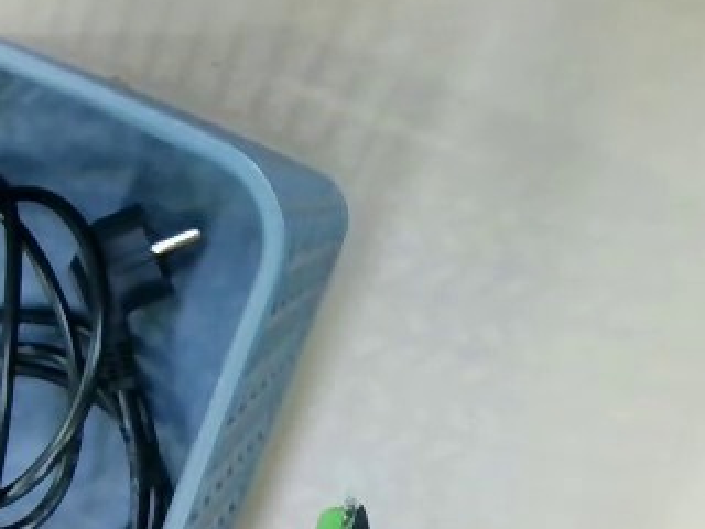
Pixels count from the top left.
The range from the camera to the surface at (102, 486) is 33.6 cm.
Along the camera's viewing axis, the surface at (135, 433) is 30.3 cm out.
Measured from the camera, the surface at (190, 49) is 31.0 cm away.
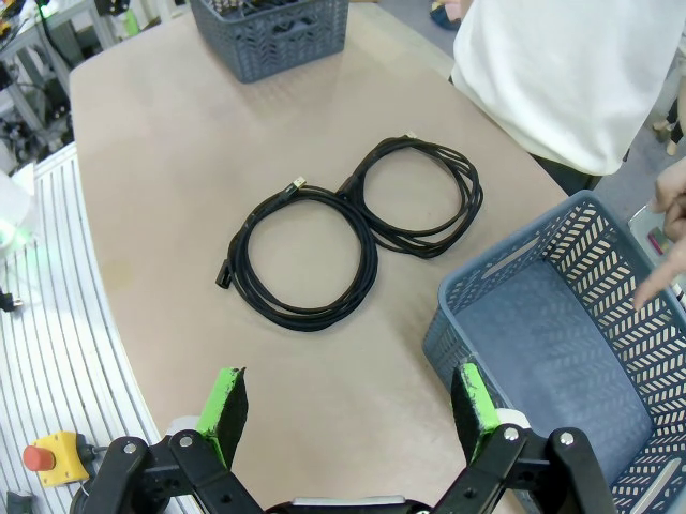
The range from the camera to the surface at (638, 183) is 159.9 cm.
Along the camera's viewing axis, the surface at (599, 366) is 37.6 cm out.
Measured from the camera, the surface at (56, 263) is 57.6 cm away.
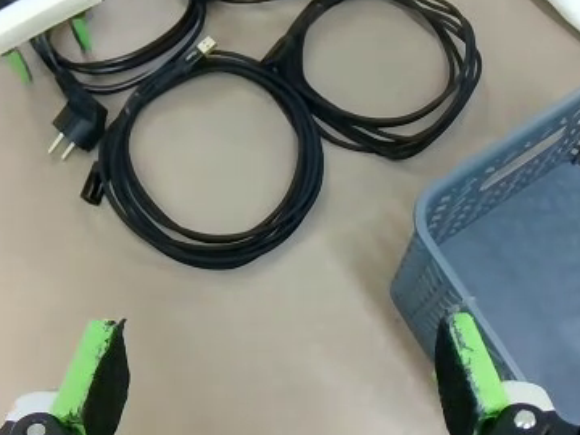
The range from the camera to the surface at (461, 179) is 30.0 cm.
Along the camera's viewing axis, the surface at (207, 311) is 39.3 cm out.
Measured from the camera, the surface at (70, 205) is 41.7 cm away.
